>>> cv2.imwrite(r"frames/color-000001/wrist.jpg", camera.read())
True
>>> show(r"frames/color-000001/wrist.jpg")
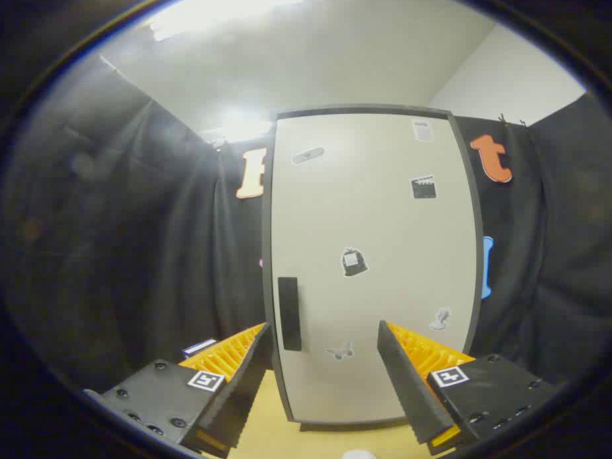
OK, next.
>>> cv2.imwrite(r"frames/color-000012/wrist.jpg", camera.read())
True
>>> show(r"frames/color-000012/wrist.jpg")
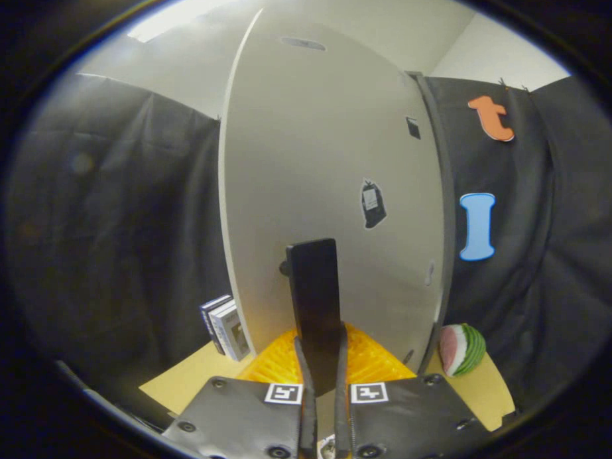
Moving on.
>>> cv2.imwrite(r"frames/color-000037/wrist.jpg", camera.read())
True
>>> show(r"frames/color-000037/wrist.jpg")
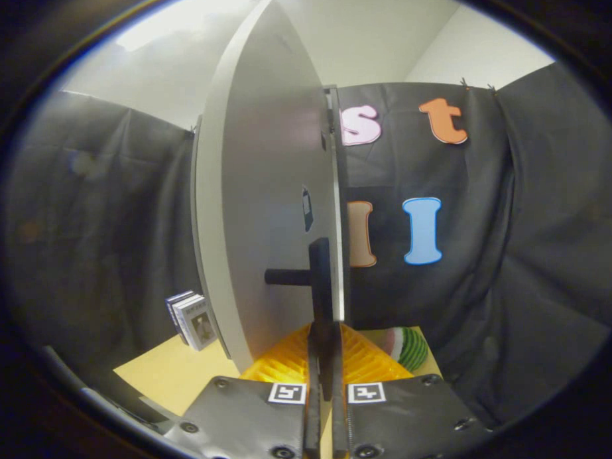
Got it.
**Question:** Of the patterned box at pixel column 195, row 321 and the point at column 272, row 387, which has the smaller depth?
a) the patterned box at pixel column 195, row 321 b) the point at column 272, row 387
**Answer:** b

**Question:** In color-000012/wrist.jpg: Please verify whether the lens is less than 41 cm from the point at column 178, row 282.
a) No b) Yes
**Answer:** a

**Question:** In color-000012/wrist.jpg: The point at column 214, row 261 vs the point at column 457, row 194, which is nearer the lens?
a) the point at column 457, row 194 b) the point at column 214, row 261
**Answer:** a

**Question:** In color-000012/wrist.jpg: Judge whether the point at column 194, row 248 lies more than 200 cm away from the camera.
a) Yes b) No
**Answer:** b

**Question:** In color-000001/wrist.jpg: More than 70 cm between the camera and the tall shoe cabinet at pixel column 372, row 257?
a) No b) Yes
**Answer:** a

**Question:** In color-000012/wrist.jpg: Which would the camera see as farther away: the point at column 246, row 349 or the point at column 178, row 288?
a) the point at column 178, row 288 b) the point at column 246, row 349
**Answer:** a

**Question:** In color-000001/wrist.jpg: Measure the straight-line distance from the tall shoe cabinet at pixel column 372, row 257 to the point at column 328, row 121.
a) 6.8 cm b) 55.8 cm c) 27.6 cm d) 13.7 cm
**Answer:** c

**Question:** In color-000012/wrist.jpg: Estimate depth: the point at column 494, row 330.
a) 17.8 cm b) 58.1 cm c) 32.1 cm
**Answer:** b

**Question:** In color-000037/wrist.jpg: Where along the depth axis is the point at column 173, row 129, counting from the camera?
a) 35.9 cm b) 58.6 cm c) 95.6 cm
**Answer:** c

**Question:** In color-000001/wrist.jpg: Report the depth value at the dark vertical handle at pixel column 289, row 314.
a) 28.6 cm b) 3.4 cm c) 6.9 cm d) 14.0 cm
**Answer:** a

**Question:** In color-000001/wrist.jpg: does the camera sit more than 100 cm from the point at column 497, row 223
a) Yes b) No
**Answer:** b

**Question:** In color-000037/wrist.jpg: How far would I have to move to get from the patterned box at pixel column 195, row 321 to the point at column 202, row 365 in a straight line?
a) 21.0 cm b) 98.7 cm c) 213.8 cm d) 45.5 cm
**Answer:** a

